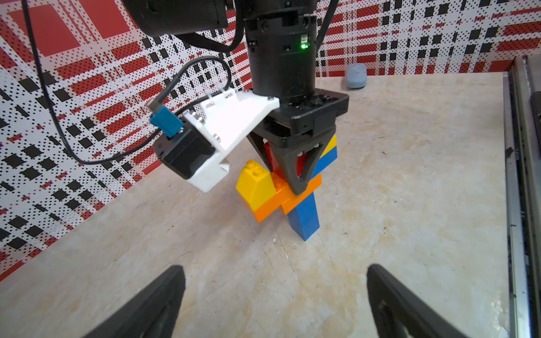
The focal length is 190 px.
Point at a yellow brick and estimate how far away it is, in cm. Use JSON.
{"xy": [256, 189], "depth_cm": 18.5}
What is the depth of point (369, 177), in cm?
33.1
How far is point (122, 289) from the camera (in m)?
0.300
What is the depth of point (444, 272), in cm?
21.0
